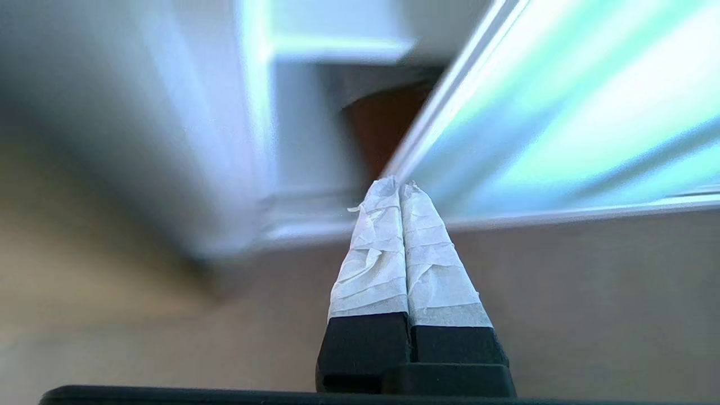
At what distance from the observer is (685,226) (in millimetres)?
1183

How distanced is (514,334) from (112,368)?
900mm

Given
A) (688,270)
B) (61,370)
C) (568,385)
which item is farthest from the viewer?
(688,270)

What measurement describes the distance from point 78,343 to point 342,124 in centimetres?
72.1

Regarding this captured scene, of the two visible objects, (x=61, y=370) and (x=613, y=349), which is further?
(x=613, y=349)

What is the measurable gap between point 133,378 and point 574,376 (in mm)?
1011

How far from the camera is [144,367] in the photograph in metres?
0.718

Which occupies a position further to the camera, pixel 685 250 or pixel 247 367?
pixel 685 250

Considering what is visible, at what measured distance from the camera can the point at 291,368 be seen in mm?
789

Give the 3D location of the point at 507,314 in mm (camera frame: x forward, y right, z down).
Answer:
(942, 377, 277)

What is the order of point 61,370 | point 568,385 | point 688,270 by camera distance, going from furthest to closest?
point 688,270, point 568,385, point 61,370

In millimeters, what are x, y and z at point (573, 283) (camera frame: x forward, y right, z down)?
(1014, 590, 212)

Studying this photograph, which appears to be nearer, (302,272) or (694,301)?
(302,272)

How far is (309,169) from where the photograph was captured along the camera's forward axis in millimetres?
873

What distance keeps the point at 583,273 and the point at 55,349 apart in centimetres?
126.2

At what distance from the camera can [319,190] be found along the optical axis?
876mm

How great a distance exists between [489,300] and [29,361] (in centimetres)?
98.5

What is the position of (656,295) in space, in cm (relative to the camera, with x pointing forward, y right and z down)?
(105.9, 85.9, 25.5)

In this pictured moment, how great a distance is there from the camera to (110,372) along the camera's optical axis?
27.59 inches

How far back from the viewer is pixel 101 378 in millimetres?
698

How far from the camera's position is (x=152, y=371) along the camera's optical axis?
719 mm

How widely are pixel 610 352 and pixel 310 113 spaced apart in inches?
39.26

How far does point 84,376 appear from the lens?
689 millimetres
